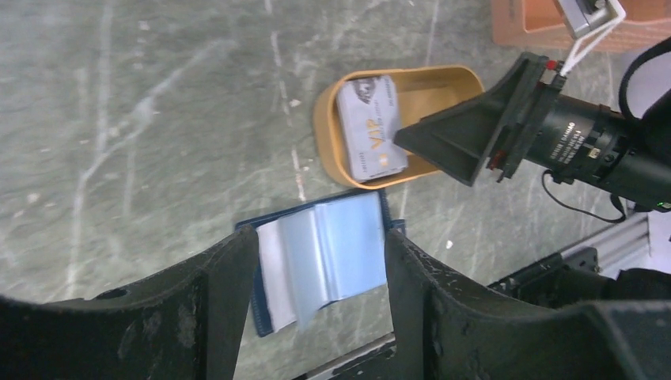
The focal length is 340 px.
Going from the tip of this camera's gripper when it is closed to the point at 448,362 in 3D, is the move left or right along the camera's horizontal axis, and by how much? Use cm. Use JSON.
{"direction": "right", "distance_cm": 2.9}

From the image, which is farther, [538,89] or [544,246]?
[544,246]

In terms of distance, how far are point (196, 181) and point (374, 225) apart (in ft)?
0.56

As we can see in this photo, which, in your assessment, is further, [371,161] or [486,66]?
[486,66]

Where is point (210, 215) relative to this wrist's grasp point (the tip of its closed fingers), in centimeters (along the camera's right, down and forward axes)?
(-9.7, 0.2, 13.4)

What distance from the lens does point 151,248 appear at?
264mm

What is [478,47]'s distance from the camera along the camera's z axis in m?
0.41

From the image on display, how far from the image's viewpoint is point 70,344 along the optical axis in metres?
0.05

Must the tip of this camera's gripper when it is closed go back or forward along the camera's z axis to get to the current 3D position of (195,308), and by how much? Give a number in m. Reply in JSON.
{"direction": "back", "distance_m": 0.067}

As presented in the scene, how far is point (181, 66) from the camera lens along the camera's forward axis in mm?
267

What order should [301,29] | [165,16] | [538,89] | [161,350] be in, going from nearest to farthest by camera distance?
[161,350] → [538,89] → [165,16] → [301,29]

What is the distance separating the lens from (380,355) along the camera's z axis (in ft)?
1.21

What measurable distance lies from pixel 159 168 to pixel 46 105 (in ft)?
0.26

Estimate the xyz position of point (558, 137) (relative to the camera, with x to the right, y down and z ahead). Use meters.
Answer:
(0.164, -0.040, 0.249)

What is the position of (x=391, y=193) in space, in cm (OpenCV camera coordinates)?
(6.0, 0.1, 36.5)

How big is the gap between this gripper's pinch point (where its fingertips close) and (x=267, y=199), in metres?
0.16

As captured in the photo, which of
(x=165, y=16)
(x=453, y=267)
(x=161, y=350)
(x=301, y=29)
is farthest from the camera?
(x=453, y=267)

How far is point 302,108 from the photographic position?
314 millimetres

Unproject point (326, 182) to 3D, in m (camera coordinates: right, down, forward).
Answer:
(-0.008, -0.009, 0.330)

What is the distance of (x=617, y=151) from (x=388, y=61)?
0.701 ft

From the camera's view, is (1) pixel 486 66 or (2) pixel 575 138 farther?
(1) pixel 486 66

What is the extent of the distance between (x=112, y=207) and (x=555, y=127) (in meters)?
0.33

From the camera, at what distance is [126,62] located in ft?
0.82

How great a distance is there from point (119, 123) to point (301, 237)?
16.8 centimetres

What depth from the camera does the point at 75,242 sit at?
242 millimetres

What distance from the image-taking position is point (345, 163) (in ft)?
1.00

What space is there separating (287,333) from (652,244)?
718 millimetres
